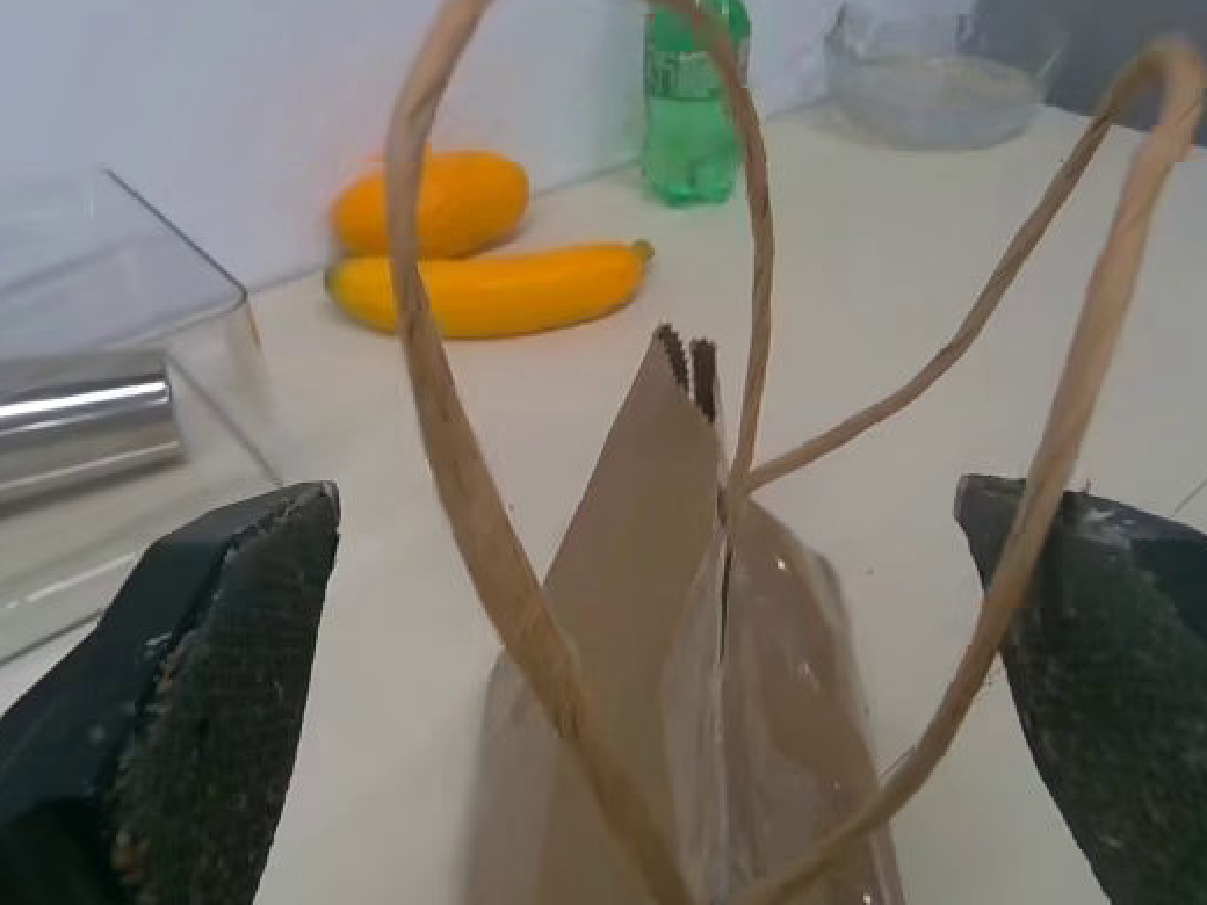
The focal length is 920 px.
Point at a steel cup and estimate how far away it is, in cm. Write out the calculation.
Location: (35, 435)
Opposite edges: (17, 359), (42, 493)
Size in the image = sqrt((42 - 17)^2 + (493 - 359)^2) = 136 px
True size ≈ 5.3 cm
Depth = focal length * true size / size in the image = 920 * 5.3 / 136 = 35.9 cm
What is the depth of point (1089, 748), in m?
0.078
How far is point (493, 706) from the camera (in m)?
0.277
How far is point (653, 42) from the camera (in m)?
0.521
